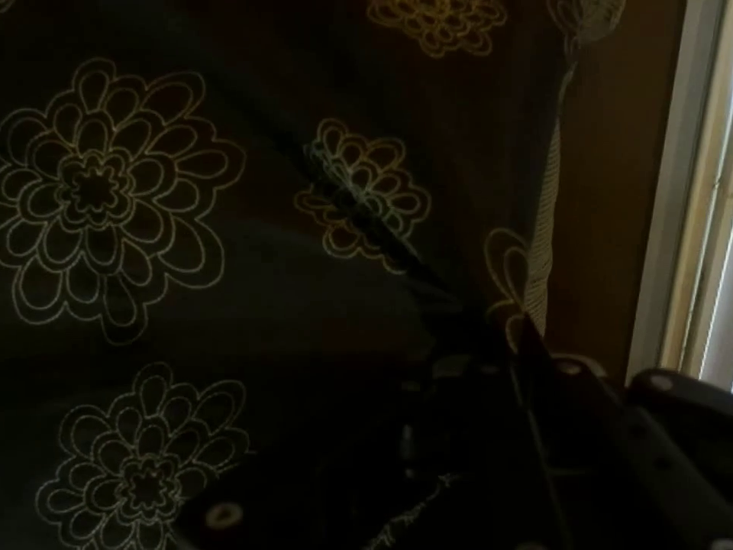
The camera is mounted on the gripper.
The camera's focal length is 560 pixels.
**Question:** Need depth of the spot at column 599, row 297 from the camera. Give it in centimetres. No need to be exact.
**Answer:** 88

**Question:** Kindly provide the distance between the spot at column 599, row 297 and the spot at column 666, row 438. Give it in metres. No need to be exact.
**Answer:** 0.85

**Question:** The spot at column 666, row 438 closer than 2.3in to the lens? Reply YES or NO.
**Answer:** NO

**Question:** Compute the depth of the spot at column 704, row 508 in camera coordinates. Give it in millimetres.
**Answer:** 74

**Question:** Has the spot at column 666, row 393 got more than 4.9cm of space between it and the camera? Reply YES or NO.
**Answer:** YES

